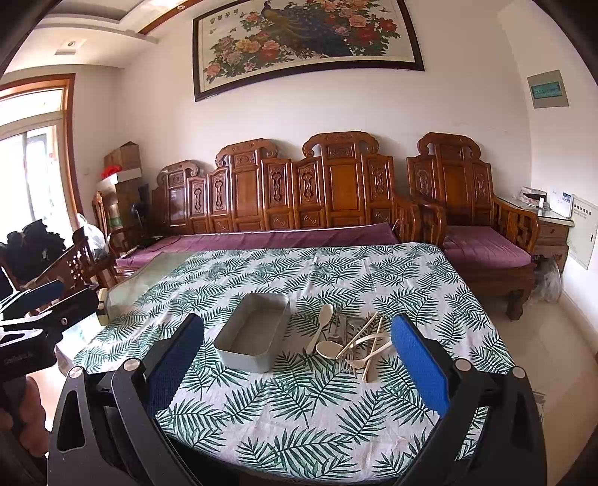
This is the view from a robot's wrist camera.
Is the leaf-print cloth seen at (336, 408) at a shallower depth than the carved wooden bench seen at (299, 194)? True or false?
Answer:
true
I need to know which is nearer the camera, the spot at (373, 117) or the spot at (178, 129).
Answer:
spot at (373, 117)
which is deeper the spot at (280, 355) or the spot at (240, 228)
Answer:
spot at (240, 228)
